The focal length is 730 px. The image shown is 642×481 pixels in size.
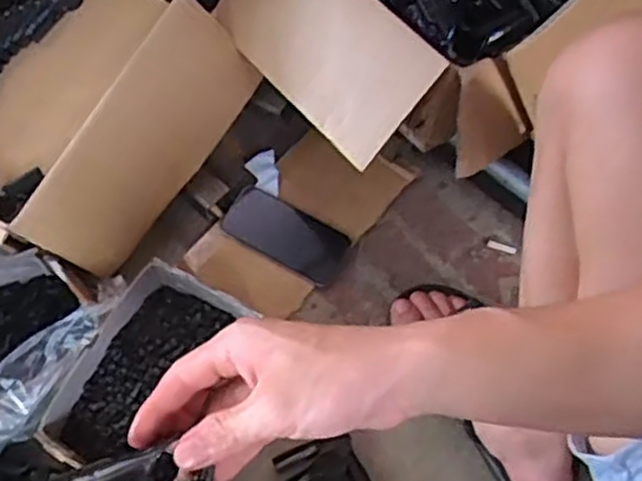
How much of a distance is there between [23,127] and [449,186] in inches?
19.87

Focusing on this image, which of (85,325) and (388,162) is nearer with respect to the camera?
(85,325)

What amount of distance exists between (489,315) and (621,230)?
6.00 inches

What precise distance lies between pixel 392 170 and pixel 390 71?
194 mm

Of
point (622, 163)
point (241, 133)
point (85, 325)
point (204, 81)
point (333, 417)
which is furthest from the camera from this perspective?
point (241, 133)

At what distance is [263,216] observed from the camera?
85.4 cm

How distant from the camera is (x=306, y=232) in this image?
33.84 inches

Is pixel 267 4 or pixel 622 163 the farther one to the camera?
pixel 267 4

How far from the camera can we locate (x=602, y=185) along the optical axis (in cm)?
46.6

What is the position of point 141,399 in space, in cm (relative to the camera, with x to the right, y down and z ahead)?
(-18.4, 16.1, 73.3)

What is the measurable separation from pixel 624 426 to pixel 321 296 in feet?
1.54

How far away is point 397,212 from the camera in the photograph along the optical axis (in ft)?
2.88

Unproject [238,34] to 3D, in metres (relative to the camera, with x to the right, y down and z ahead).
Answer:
(-0.092, -0.227, 0.799)

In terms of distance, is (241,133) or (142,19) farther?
(241,133)

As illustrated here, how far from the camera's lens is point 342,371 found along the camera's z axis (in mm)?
361

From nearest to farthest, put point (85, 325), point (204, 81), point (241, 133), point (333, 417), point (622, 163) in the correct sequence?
point (333, 417), point (622, 163), point (85, 325), point (204, 81), point (241, 133)

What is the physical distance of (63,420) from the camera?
0.70 m

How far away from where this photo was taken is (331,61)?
2.486 feet

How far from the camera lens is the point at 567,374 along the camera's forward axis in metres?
0.38

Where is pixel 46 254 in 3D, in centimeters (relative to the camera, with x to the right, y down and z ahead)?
(-29.1, 1.4, 75.7)

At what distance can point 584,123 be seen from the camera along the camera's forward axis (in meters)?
0.45

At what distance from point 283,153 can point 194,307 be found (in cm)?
23.9

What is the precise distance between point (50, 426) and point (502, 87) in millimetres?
542
